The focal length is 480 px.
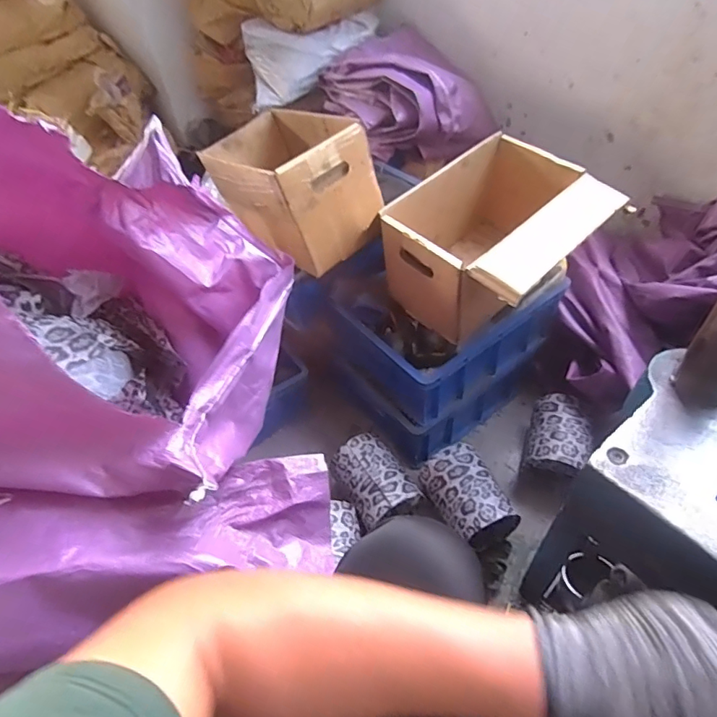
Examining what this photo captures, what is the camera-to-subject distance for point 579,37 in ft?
3.441

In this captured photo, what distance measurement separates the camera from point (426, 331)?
1026mm

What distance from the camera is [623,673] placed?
29.3cm

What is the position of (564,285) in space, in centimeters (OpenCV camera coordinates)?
(40.6, -14.3, 95.3)

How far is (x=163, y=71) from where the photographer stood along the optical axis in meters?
1.611

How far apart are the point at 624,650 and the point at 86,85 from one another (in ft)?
6.435

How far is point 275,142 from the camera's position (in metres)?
1.020

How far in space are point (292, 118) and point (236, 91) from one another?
2.596 feet

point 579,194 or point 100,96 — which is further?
point 100,96

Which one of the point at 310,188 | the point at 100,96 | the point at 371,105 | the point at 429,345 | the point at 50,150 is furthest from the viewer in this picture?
the point at 100,96

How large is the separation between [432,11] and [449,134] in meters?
0.441

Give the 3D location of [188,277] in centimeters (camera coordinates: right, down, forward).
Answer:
(-24.2, -11.6, 69.0)

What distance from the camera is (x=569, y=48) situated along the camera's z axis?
107.5 cm

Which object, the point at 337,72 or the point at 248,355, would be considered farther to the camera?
the point at 337,72

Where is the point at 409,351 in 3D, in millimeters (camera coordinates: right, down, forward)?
(109, -15, 1035)

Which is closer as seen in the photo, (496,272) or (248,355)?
(248,355)

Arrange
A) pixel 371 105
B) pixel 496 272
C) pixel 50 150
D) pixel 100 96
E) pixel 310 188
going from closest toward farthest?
pixel 50 150 < pixel 496 272 < pixel 310 188 < pixel 371 105 < pixel 100 96

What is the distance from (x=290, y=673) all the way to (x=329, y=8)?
144.2cm

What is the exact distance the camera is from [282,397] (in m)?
1.066

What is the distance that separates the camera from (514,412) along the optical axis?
1133mm

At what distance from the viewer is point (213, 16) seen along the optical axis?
1412mm

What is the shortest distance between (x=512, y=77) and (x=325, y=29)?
505 millimetres

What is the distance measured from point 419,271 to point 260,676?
2.144 ft
